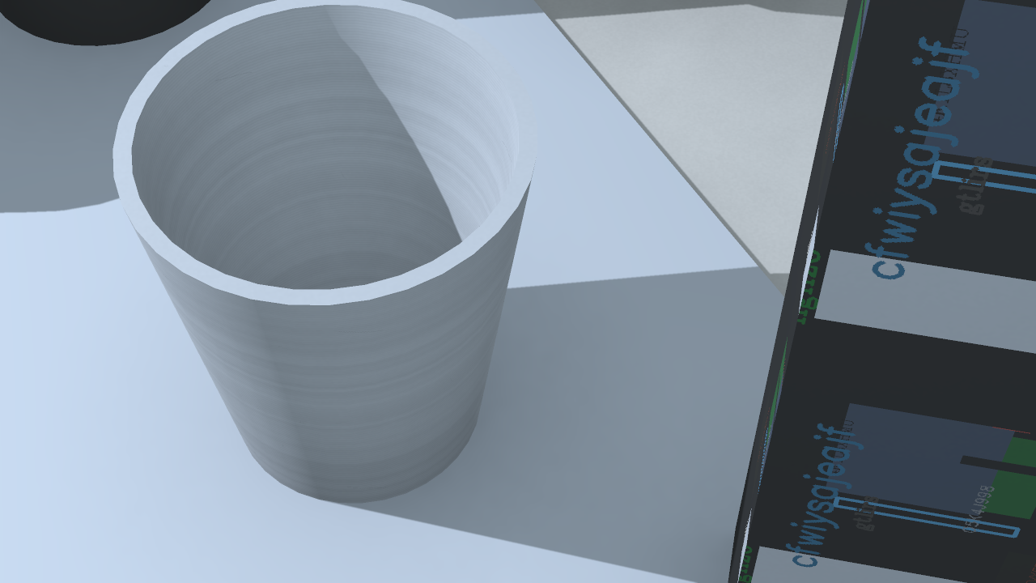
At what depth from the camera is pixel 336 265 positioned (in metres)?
0.34

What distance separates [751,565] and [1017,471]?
4.9 cm

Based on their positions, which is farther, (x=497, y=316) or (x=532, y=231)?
(x=532, y=231)

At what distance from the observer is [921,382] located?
0.21m

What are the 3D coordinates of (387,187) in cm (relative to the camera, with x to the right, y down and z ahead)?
(-2.5, -2.0, 32.2)

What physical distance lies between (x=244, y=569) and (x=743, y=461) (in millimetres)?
97

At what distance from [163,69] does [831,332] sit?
0.432 ft

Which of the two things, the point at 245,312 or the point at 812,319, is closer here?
the point at 812,319

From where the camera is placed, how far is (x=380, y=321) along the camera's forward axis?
260 millimetres

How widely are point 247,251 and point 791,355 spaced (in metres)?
0.14

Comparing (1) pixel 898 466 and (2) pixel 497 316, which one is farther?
(2) pixel 497 316

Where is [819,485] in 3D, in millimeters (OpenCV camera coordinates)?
(42, 27, 235)

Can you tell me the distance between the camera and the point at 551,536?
315mm

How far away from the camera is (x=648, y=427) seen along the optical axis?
0.33 meters

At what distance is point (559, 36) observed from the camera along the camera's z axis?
0.40 meters

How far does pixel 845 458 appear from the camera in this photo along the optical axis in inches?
9.01

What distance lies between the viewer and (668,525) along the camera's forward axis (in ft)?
1.04
